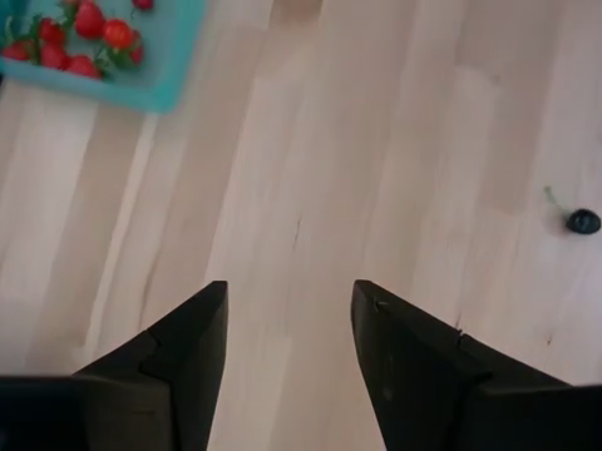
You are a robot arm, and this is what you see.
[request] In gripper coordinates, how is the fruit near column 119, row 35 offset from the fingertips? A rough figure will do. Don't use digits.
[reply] Left five inches; up four inches; forward eleven inches.
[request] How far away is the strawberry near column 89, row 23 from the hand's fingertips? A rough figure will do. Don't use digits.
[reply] Fifteen inches.
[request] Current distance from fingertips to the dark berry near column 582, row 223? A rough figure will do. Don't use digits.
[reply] Fifteen inches.
